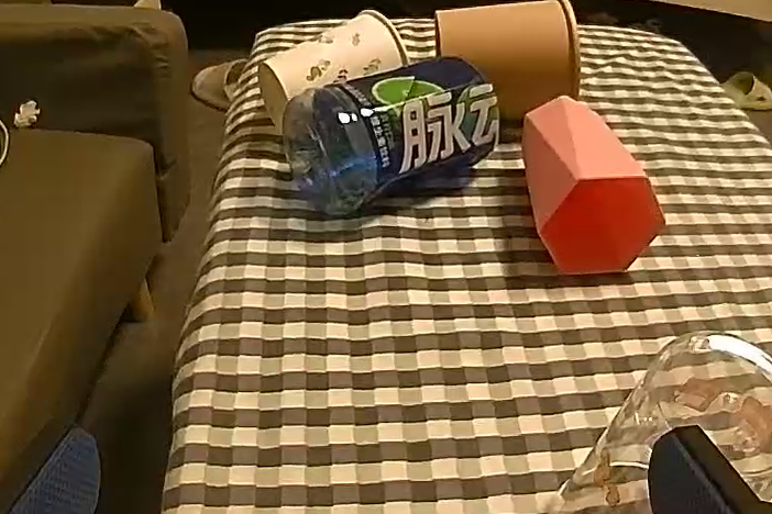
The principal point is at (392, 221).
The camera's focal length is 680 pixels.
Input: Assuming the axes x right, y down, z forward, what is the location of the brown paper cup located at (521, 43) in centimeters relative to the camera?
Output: (9.3, -12.2, 40.2)
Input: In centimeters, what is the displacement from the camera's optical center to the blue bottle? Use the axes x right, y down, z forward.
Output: (-0.5, -5.1, 33.8)
